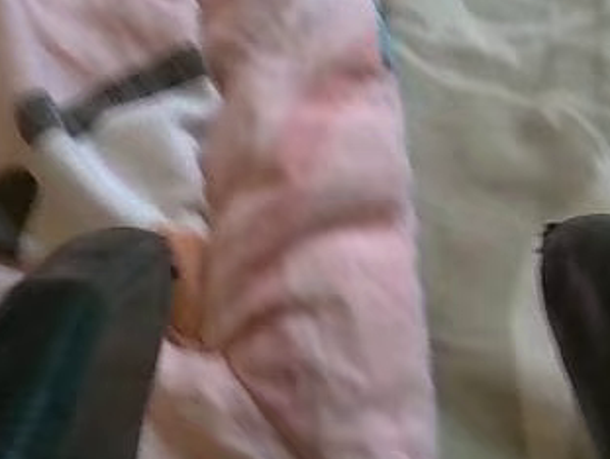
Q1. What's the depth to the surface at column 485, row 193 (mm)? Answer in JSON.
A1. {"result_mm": 178}

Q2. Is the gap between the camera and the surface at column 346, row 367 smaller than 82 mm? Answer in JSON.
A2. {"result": false}

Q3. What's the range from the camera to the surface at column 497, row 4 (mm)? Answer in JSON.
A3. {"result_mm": 206}

